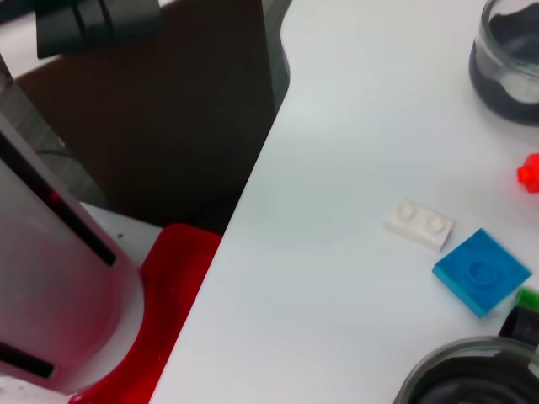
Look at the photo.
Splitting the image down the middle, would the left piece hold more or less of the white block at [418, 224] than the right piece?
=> less
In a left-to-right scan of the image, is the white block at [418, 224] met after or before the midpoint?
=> after
